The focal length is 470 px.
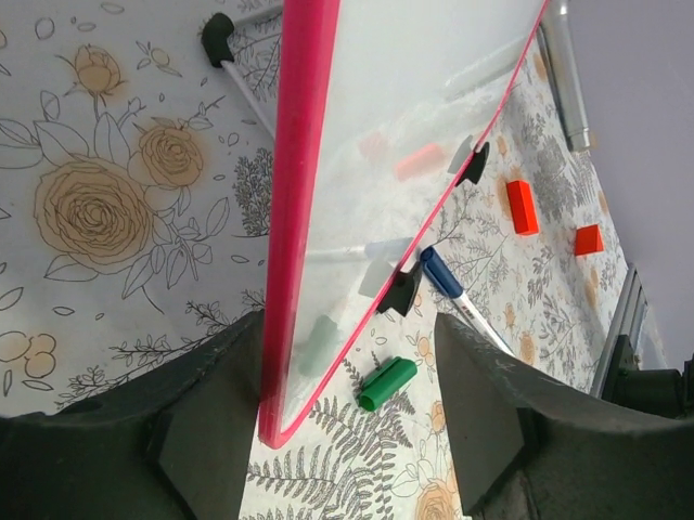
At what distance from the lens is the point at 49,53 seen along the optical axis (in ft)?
0.546

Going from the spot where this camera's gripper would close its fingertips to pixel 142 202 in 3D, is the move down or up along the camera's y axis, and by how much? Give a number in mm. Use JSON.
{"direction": "up", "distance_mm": 43}

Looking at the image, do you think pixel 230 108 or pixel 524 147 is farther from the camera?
pixel 524 147

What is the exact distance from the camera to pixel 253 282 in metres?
0.208

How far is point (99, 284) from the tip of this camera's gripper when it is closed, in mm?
88

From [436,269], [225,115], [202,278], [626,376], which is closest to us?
[202,278]

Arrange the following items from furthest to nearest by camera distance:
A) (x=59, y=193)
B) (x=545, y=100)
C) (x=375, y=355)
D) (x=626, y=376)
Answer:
1. (x=545, y=100)
2. (x=626, y=376)
3. (x=375, y=355)
4. (x=59, y=193)

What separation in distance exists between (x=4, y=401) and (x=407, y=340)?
199 millimetres

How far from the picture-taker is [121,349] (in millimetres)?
163

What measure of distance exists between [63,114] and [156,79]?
0.043 meters

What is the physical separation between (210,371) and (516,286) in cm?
36.7

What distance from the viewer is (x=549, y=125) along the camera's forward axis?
0.591 metres

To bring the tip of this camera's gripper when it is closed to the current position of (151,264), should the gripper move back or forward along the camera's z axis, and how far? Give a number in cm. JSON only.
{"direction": "forward", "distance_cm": 2.8}

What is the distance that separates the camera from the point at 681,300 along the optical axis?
76.0cm

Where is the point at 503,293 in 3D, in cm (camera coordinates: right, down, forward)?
(13.3, 2.8, 39.2)

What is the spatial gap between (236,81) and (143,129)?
2.32 inches

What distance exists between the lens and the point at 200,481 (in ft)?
0.279

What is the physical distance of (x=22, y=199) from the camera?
0.493ft

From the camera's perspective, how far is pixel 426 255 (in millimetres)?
307

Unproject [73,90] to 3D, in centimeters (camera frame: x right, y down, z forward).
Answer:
(-9.9, -6.1, 16.9)

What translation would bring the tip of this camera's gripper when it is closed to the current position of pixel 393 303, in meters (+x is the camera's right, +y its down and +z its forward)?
(0.025, 0.004, 0.114)

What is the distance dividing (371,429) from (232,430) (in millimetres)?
151

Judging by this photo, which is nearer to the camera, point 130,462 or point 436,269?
point 130,462

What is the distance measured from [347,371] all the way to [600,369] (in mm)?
428

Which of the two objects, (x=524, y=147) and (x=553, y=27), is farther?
(x=553, y=27)

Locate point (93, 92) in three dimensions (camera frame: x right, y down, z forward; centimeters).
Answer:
(-9.4, -6.2, 17.5)

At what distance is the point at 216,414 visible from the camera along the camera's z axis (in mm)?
94
